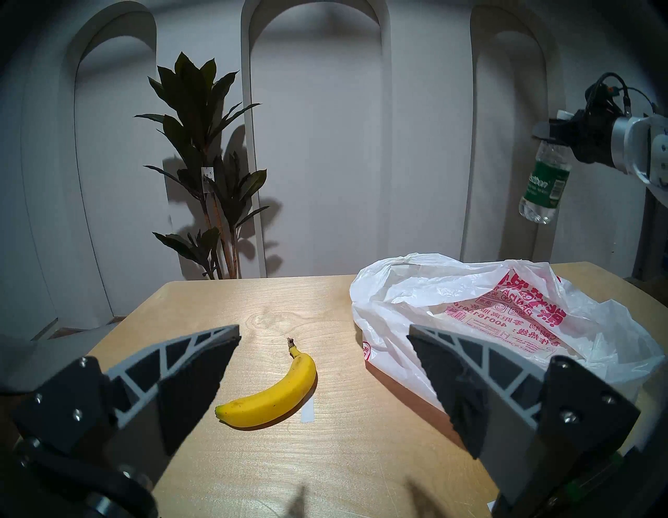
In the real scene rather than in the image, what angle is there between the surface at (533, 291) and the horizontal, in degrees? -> 67
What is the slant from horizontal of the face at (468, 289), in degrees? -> 33
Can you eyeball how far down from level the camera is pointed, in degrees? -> 20
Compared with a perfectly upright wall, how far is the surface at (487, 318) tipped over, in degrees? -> 88
